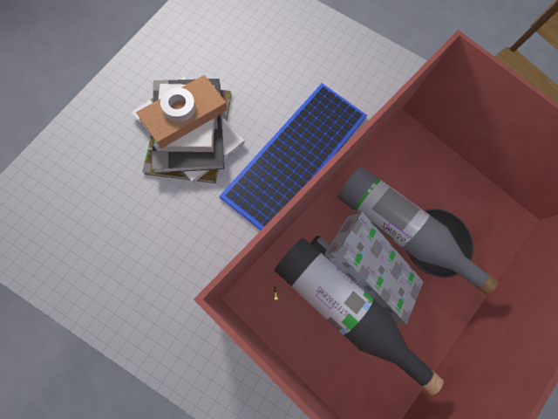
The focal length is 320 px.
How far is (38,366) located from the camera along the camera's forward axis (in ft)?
4.491

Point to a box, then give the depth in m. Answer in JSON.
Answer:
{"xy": [375, 266], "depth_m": 0.530}

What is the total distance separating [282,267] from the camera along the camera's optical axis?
51.6 cm

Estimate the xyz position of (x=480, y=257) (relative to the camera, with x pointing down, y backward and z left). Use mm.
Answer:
(100, -659, -419)

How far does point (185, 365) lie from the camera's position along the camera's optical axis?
0.569m

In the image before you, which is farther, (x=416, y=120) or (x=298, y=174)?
(x=416, y=120)

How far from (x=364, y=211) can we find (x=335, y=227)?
8.8 centimetres

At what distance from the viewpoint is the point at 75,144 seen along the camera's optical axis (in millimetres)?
664

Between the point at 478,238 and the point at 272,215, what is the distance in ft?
1.436

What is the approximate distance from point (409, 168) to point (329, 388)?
0.476 meters

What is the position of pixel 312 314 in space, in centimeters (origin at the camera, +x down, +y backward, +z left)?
(20.0, -60.5, -6.4)

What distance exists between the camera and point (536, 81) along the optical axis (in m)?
1.397

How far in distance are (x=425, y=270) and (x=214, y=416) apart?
1.549ft

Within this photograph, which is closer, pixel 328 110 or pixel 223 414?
pixel 223 414

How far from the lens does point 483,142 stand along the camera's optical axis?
25.65 inches

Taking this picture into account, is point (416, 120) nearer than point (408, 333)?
No

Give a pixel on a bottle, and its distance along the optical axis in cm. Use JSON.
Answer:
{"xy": [411, 227], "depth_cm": 54.8}

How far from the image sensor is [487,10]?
2.105m

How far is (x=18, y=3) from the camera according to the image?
185.3 cm

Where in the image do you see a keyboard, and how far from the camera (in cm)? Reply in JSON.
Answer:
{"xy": [293, 156], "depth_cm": 67.6}
